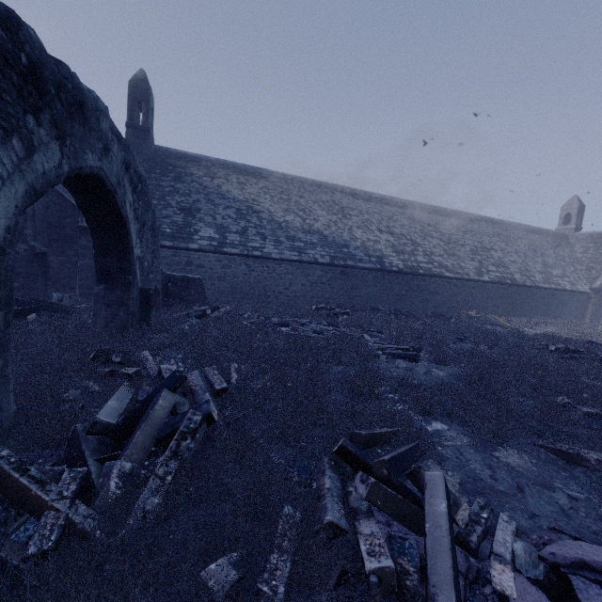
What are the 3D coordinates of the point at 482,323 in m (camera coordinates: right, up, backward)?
(11.06, -1.35, -18.39)

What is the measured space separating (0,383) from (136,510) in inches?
87.0

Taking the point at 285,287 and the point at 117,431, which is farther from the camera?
the point at 285,287

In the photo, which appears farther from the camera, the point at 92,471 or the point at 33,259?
the point at 33,259

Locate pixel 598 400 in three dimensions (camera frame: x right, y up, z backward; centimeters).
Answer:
(614, -205, -621)

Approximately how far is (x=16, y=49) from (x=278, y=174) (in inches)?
779

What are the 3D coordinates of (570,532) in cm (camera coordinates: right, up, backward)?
(271, -233, -303)

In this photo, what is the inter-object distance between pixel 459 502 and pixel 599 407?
200 inches

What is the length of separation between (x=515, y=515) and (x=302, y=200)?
63.5 ft

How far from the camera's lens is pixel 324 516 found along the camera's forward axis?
2.38 meters

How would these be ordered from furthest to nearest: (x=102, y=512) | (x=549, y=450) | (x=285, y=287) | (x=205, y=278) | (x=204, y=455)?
(x=285, y=287)
(x=205, y=278)
(x=549, y=450)
(x=204, y=455)
(x=102, y=512)

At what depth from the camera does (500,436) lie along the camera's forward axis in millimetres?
4570

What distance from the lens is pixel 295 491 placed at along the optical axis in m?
2.74

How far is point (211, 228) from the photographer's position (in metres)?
15.6

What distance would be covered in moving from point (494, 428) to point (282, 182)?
19865 mm

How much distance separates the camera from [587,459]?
410cm

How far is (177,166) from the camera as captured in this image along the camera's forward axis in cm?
1805

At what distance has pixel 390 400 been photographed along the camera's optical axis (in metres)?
5.61

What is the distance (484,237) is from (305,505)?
2888 cm

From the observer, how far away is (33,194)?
3.45 metres

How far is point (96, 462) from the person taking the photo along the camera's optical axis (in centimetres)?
310

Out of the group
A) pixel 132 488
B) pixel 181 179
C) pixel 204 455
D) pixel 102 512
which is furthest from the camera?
pixel 181 179
